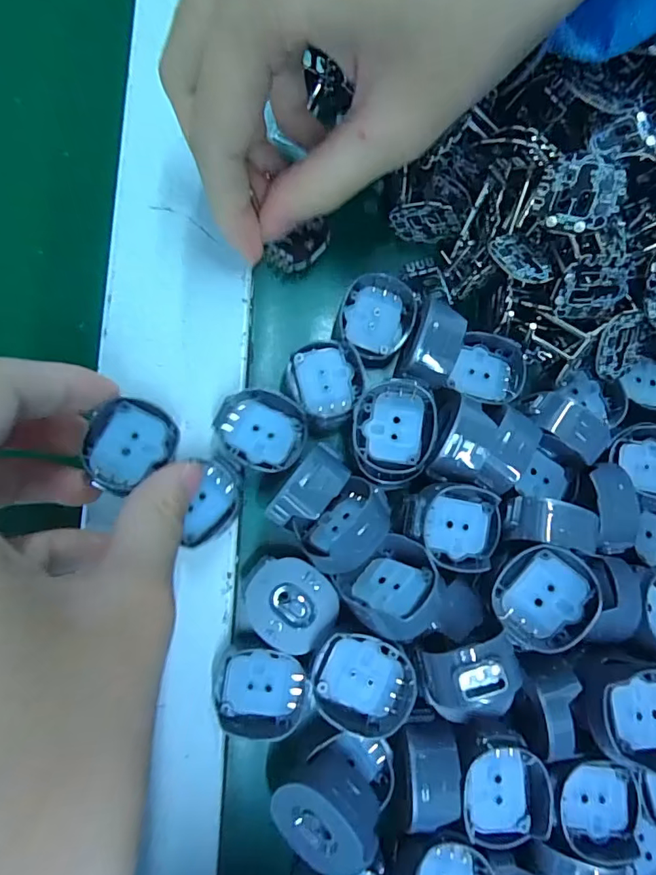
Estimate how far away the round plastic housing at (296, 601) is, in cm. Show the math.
Opposite edges: (249, 574), (326, 632)
True span ≈ 2.9 cm
Span in pixels = √((326 − 249)² + (632 − 574)²) = 96 px
Focal length ≈ 480 px
Depth = focal length × true span ÷ span in pixels = 480 × 2.9 ÷ 96 = 14.5 cm
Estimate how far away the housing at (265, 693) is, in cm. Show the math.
Opposite edges: (259, 647), (259, 740)
True span ≈ 2.7 cm
Span in pixels = 740 − 647 = 93 px
Depth = focal length × true span ÷ span in pixels = 480 × 2.7 ÷ 93 = 13.9 cm
